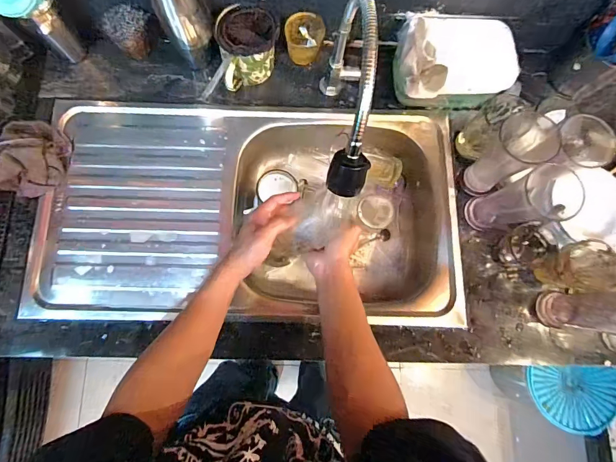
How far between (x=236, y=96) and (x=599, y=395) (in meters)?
1.44

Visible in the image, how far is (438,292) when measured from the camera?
657mm

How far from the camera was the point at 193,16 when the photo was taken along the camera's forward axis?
0.57 meters

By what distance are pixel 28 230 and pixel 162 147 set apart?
27.6 centimetres

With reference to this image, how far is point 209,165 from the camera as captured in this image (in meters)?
0.66

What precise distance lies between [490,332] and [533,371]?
2.538ft

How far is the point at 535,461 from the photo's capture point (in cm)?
150.5

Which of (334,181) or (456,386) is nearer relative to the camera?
(334,181)

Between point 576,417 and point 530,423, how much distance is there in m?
0.31

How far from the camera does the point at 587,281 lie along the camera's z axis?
0.62 m

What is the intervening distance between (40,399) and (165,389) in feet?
3.68

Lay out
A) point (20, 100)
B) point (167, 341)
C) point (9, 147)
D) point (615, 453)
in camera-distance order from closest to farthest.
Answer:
1. point (167, 341)
2. point (9, 147)
3. point (20, 100)
4. point (615, 453)

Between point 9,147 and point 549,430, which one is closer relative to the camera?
point 9,147

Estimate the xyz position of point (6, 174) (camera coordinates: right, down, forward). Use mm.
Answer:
(-504, -95, 570)

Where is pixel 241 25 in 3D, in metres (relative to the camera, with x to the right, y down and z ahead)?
(-0.121, -0.371, 0.634)

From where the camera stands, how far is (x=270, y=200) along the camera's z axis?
54.9cm

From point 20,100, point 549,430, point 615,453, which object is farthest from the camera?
point 549,430

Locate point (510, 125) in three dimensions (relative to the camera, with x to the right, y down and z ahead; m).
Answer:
(0.339, -0.180, 0.636)

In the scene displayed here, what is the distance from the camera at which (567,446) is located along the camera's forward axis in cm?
142.2

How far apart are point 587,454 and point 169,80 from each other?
175.9 cm

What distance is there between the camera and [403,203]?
77.8 centimetres

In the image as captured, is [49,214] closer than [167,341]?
No

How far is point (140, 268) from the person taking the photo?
61.5cm
